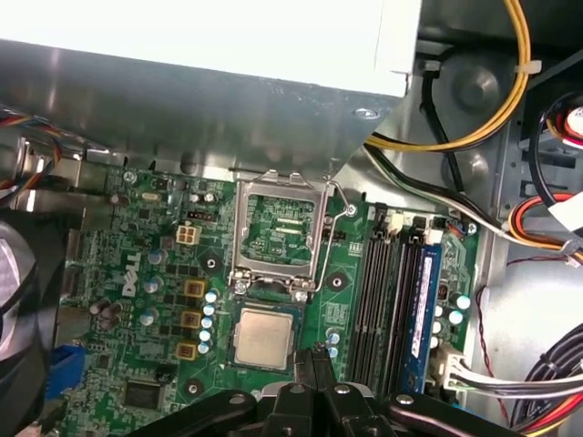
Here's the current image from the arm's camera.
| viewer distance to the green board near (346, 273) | 21.5 cm |
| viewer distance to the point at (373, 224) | 21.0 cm |
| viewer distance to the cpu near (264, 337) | 20.9 cm |
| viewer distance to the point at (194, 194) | 21.6 cm |
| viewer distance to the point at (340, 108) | 8.6 cm |
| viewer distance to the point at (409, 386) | 19.4 cm |
